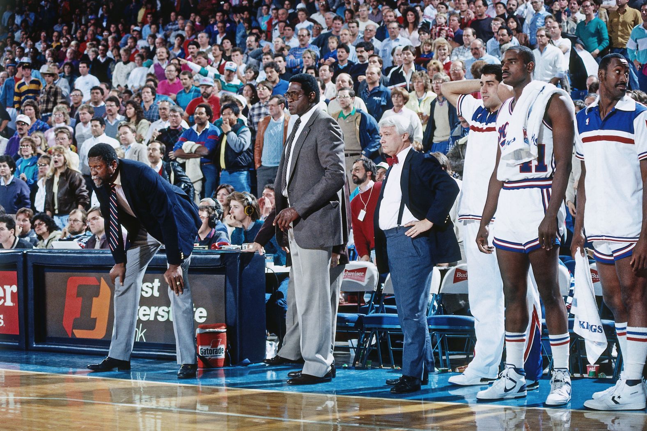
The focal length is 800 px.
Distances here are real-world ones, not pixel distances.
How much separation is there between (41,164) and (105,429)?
820 centimetres

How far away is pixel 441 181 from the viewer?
17.1ft

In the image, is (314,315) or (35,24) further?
(35,24)

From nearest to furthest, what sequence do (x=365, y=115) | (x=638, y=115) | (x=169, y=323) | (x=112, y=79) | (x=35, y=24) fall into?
1. (x=638, y=115)
2. (x=169, y=323)
3. (x=365, y=115)
4. (x=112, y=79)
5. (x=35, y=24)

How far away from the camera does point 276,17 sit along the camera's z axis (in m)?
15.4

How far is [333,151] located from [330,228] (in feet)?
1.71

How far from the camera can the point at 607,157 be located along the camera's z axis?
4.41 meters

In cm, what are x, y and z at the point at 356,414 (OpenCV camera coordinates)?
(18, 108, 434)

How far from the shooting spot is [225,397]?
4.95 meters

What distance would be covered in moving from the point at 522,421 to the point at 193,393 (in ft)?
6.93

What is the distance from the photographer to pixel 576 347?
5.92 m

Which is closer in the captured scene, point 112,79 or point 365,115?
point 365,115

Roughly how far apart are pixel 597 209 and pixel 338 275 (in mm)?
2082

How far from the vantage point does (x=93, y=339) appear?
6.99 metres

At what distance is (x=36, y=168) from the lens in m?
12.3

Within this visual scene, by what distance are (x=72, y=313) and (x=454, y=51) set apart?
707 cm

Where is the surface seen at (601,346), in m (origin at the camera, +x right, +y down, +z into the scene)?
(1.60, 0.76, 4.61)

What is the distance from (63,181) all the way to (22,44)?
35.5 ft

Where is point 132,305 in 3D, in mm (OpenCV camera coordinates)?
(-1440, 682, 6039)

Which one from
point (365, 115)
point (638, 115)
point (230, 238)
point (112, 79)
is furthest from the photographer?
point (112, 79)

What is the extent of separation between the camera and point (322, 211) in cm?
540

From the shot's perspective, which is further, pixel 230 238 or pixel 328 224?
pixel 230 238

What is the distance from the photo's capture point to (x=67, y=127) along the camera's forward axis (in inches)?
499
